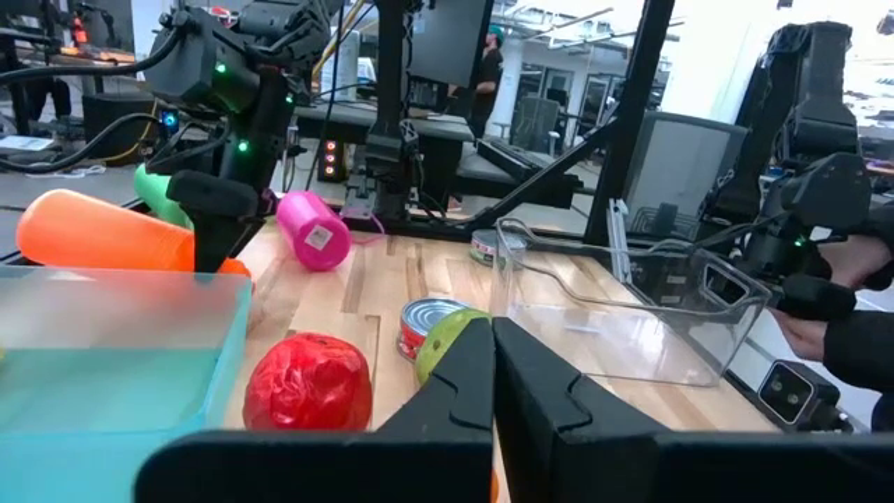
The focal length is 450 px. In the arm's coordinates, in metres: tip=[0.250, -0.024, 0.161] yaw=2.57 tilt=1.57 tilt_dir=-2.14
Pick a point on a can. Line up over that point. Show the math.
Can: at (426, 312)
Spot straight below the gripper: below the picture
Error right in the picture ≈ -0.013 m
Error up in the picture ≈ 0.301 m
Picture right, in the arm's axes = (cos(yaw), sin(yaw)) = (cos(2.57), sin(2.57)) = (-0.841, 0.541)
Picture up, in the arm's axes = (-sin(yaw), cos(yaw)) = (-0.541, -0.841)
Move = error right * picture right + error up * picture up = -0.013 * (-0.841, 0.541) + 0.301 * (-0.541, -0.841) = (-0.152, -0.260) m
Goal = tip + move = (0.250, -0.024) + (-0.152, -0.260) = (0.098, -0.284) m
Length of the move = sqrt((-0.152)^2 + (-0.260)^2) = 0.301 m
Lined up to begin with (within 0.02 m)? 0.301 >= 0.02, so no
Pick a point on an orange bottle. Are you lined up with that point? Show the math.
Orange bottle: at (122, 239)
Spot straight below the gripper: below the picture
Error right in the picture ≈ -0.278 m
Error up in the picture ≈ 0.264 m
Picture right, in the arm's axes = (cos(yaw), sin(yaw)) = (cos(2.57), sin(2.57)) = (-0.841, 0.541)
Picture up, in the arm's axes = (-sin(yaw), cos(yaw)) = (-0.541, -0.841)
Move = error right * picture right + error up * picture up = -0.278 * (-0.841, 0.541) + 0.264 * (-0.541, -0.841) = (0.091, -0.372) m
Goal = tip + move = (0.250, -0.024) + (0.091, -0.372) = (0.341, -0.396) m
Length of the move = sqrt(0.091^2 + (-0.372)^2) = 0.383 m
Lined up (within 0.02 m)? 0.383 >= 0.02, so no
